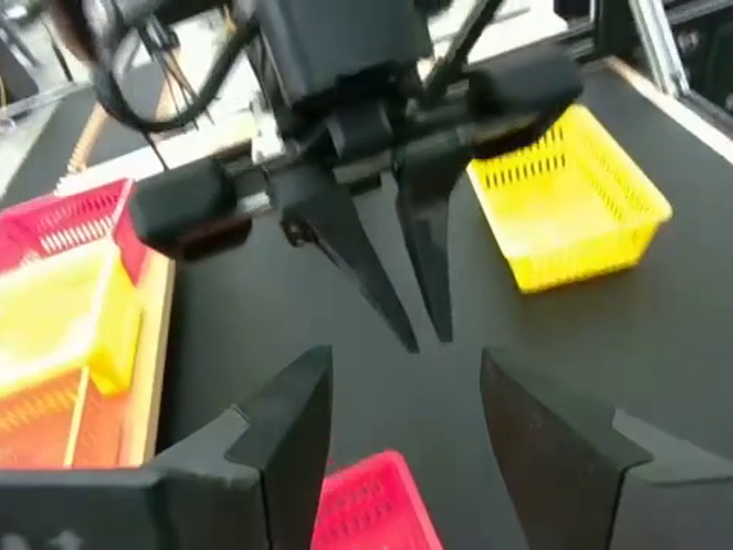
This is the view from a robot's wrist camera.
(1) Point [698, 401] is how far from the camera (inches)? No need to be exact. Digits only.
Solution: 12
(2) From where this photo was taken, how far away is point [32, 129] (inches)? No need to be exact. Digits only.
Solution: 137
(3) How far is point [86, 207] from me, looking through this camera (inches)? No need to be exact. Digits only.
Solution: 20
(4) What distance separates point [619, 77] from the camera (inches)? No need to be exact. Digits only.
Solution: 21
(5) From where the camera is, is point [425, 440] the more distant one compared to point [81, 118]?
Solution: No.
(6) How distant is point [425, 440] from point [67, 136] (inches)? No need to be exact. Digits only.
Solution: 143
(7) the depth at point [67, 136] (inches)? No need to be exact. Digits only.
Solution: 126
